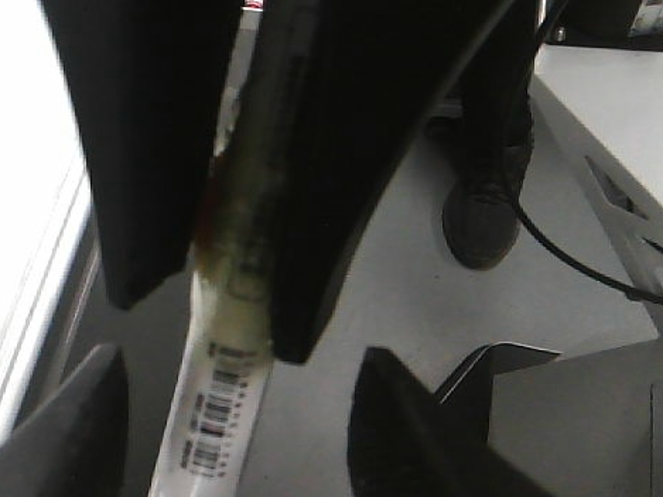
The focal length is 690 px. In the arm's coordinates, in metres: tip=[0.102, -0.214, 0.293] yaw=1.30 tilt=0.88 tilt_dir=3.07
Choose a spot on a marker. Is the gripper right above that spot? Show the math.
Marker: at (214, 418)
Where the gripper would land: (238, 395)
Error right in the image ≈ -0.002 m
Error up in the image ≈ -0.006 m
Image right, in the arm's axes = (cos(yaw), sin(yaw)) = (cos(1.30), sin(1.30)) = (0.267, 0.964)
Image up, in the arm's axes = (-sin(yaw), cos(yaw)) = (-0.964, 0.267)
Move = error right × image right + error up × image up = -0.002 × (0.267, 0.964) + (-0.006) × (-0.964, 0.267) = (0.005, -0.004) m
Goal = tip + move = (0.102, -0.214) + (0.005, -0.004) = (0.107, -0.218) m
Length of the move = √(0.005² + (-0.004)²) = 0.006 m
Lined up (within 0.02 m)? 0.006 < 0.02, so yes
